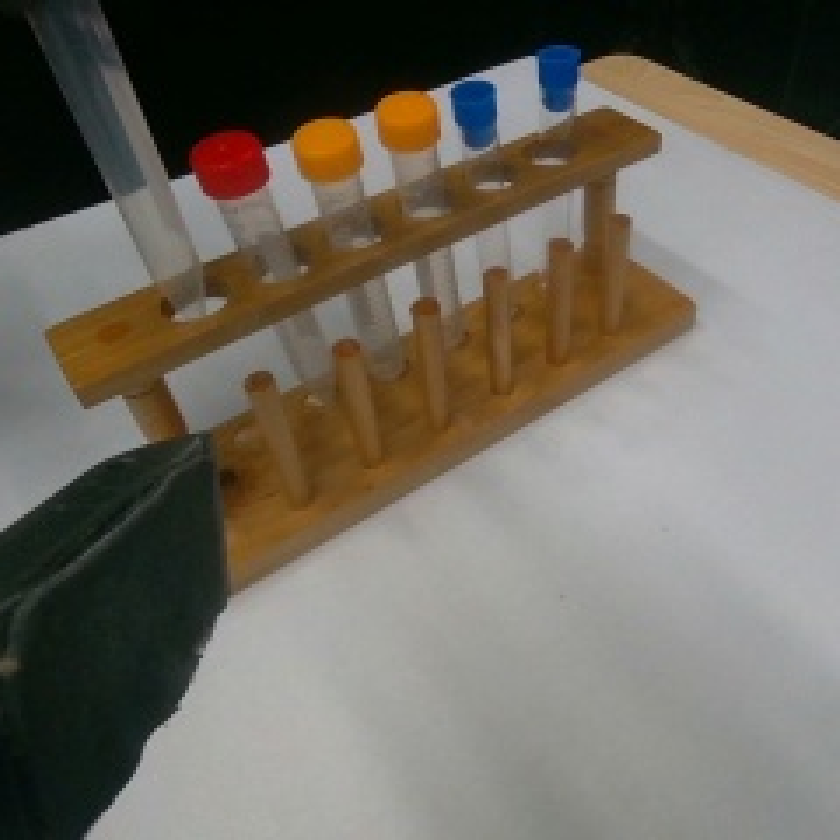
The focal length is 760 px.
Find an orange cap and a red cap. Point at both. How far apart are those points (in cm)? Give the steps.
Orange cap: pixel (323, 141), depth ≈ 23.4 cm
Red cap: pixel (225, 159), depth ≈ 21.7 cm
Gap in the image plane ≈ 2.6 cm
Depth gap = 23.4 - 21.7 = 1.7 cm
Straight-line distance = √(gap in the image plane² + depth gap²) = √(2.6² + 1.7²) = 3.1 cm
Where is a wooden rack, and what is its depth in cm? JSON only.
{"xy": [320, 463], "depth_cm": 29.0}
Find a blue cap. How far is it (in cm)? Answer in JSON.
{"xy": [474, 96], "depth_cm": 26.3}
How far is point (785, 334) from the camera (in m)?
0.354
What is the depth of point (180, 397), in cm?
34.2
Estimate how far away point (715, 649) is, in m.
0.248
